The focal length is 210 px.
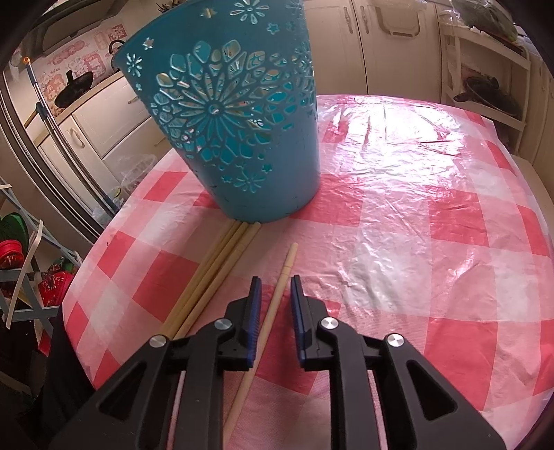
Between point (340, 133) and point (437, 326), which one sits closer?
point (437, 326)

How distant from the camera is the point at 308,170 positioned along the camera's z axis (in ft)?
0.499

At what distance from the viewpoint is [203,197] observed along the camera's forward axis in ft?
0.698

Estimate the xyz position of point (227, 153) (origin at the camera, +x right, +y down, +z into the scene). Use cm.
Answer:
(-3.0, -4.7, 12.0)

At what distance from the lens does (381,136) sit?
0.208 m

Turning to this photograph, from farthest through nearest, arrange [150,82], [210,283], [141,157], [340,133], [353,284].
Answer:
1. [141,157]
2. [340,133]
3. [210,283]
4. [353,284]
5. [150,82]

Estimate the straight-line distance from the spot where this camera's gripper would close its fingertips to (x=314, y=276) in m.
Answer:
0.024

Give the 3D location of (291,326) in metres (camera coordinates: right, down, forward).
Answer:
(0.008, 0.055, 0.116)

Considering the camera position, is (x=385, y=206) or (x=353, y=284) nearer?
(x=353, y=284)

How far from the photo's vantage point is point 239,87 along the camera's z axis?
8.7 centimetres

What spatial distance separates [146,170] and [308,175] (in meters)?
0.915

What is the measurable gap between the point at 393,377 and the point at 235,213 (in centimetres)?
15.4

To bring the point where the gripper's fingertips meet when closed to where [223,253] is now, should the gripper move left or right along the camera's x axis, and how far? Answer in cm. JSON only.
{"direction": "left", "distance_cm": 4.2}

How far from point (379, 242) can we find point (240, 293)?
101 millimetres

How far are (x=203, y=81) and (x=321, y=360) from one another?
0.429ft

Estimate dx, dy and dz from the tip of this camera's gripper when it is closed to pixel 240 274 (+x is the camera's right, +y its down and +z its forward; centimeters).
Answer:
(-2.7, -0.7, 1.8)

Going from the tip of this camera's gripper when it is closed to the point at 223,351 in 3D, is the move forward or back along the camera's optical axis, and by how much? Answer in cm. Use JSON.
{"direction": "back", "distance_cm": 6.1}

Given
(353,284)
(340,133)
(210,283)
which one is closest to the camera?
(353,284)

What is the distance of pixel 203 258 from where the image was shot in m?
0.162

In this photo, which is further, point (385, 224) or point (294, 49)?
point (385, 224)

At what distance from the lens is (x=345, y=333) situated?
0.073m

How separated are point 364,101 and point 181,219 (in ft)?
1.036

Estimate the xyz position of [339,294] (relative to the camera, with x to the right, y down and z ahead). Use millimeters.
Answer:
(38, 38, 121)

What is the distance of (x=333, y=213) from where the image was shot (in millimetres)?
160

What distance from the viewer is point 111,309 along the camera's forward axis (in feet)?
0.491

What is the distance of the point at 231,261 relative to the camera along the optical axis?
0.153m

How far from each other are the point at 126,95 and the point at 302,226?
1.297 metres
